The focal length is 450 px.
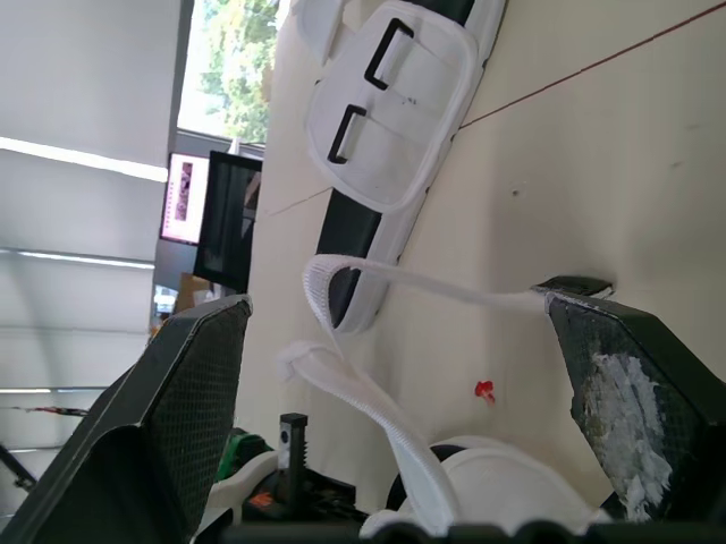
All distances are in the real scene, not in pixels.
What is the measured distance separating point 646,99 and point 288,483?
0.221 metres

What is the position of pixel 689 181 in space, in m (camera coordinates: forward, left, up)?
(0.125, -0.093, 0.027)

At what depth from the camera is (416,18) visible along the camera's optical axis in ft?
0.715

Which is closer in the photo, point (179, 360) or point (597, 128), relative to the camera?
point (179, 360)

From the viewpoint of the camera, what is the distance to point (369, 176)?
253 mm

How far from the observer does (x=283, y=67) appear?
26.21 inches

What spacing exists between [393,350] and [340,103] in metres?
0.145

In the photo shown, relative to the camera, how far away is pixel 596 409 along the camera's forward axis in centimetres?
8.0

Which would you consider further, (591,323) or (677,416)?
(591,323)

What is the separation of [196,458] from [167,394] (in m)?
0.015

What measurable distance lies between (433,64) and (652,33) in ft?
0.343

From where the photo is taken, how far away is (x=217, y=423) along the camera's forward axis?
7.8cm

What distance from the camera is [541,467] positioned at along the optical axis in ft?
0.481

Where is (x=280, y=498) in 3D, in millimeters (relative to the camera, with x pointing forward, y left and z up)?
(218, 41, -110)

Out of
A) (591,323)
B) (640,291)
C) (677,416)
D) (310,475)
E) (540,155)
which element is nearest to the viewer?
(677,416)

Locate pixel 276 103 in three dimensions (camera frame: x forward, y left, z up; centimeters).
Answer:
(67.7, 13.5, 26.4)

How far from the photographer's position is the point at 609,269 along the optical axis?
14.5 centimetres

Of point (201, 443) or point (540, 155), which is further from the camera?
point (540, 155)

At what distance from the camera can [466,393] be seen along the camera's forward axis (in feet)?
0.670

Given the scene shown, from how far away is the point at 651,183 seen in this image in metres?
0.135

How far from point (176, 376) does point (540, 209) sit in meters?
0.154

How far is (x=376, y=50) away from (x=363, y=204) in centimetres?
8.2

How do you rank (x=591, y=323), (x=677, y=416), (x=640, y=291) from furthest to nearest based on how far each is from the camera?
(x=640, y=291) → (x=591, y=323) → (x=677, y=416)
